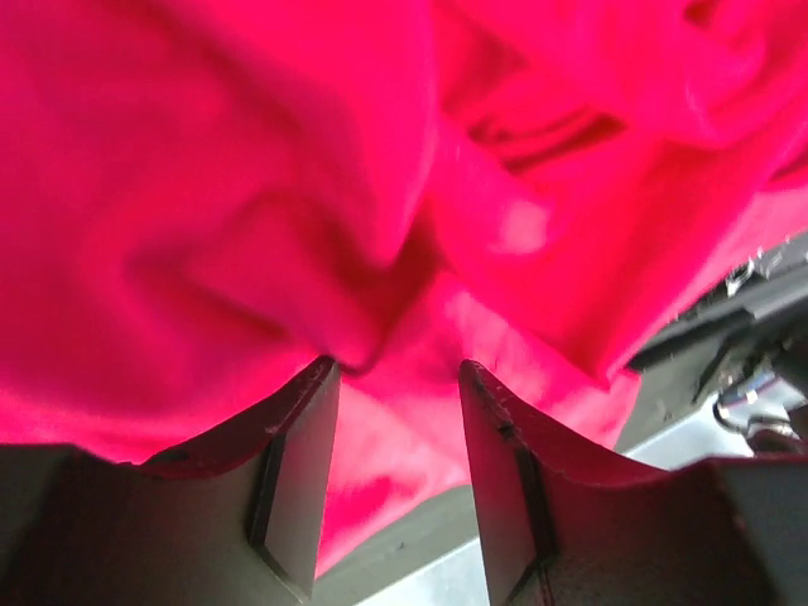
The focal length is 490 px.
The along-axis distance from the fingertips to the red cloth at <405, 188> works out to 14mm.
